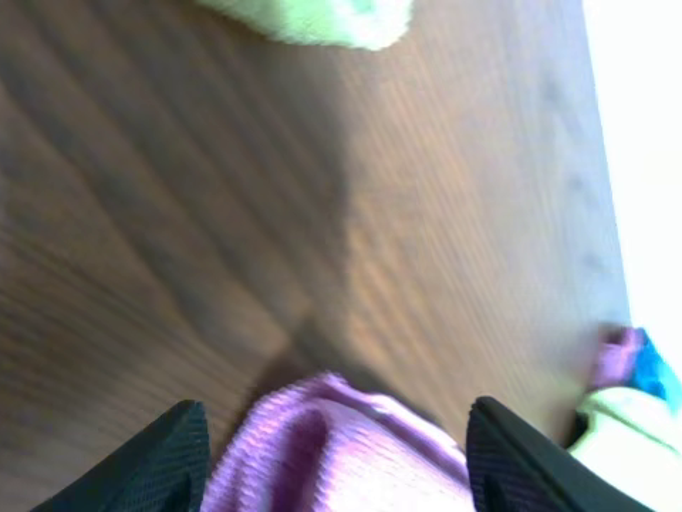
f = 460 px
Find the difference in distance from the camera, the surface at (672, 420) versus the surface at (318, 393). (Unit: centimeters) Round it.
Approximately 34 centimeters.
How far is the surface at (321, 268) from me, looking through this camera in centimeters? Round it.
Approximately 16 centimeters.
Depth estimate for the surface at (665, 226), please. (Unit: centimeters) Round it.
Approximately 52 centimeters.
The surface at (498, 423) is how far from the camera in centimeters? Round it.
Approximately 8 centimeters.
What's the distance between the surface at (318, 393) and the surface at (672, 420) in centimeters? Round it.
Approximately 52 centimeters.
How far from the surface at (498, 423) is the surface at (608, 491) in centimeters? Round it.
Approximately 2 centimeters.
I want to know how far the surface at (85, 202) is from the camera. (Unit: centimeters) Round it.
Approximately 10 centimeters.
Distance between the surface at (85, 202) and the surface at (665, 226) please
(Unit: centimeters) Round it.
Approximately 59 centimeters.
